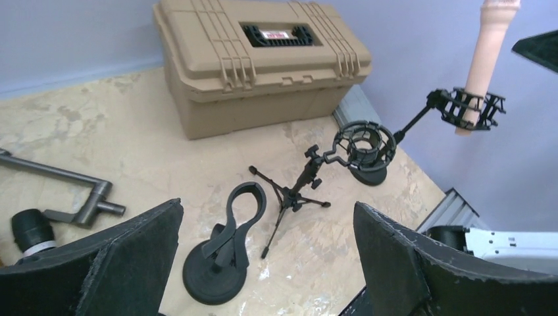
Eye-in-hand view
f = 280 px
Should the TCP slide left or right to align with the tripod stand at (291, 199)? Going by the photo, right.
How far is the tan case at (243, 85) from the end effector fingertips? It measures 395 mm.
From the tips of the fingers, how far forward along the approach axis is the tripod stand at (291, 199)? Approx. 227 mm.
